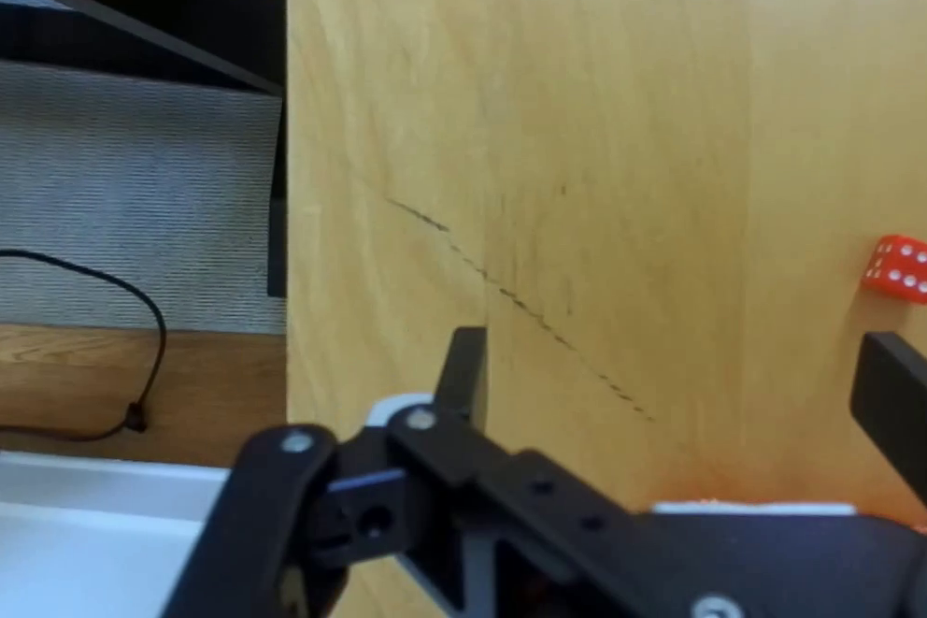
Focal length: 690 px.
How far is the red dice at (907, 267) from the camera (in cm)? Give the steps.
Actual span ≈ 1.6 cm
Edges: (898, 298), (917, 239)
Span in pixels = √((917 - 898)² + (298 - 239)²) = 62 px
Distance = focal length · actual span / span in pixels = 690 · 1.6 / 62 = 17.8 cm
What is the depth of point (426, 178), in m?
0.215
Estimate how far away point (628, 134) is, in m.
0.204
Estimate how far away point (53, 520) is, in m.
0.882
